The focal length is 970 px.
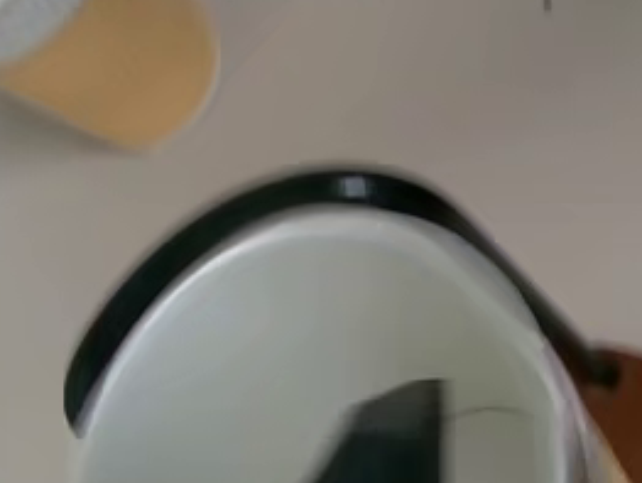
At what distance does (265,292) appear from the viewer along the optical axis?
14.4 cm

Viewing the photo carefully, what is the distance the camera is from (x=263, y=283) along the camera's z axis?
14.3 centimetres

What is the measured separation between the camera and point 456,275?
13.2 centimetres

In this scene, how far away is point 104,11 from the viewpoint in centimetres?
27.2

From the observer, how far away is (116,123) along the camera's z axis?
0.998 ft

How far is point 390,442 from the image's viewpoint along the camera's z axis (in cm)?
8.2
